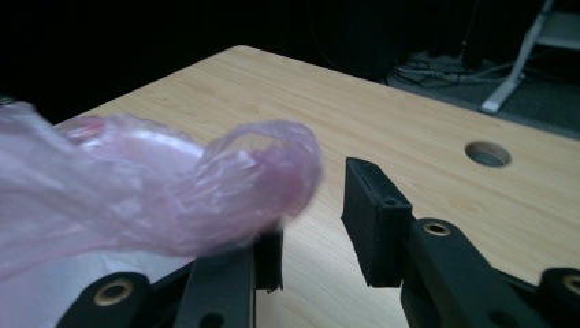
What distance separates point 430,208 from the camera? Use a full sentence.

From the viewpoint of this photo, point 430,208 is 11.9 in away.

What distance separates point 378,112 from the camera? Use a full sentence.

From the viewpoint of this photo, point 378,112 is 17.3 in away.

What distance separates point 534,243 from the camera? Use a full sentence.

From the viewpoint of this photo, point 534,243 is 10.5 in away.

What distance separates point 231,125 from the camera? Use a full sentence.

From the viewpoint of this photo, point 231,125 is 17.2 in away.

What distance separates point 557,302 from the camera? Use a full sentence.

From the viewpoint of this photo, point 557,302 is 2.0 in away.

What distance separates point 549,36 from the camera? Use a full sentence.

From the viewpoint of this photo, point 549,36 is 56.8 in away.

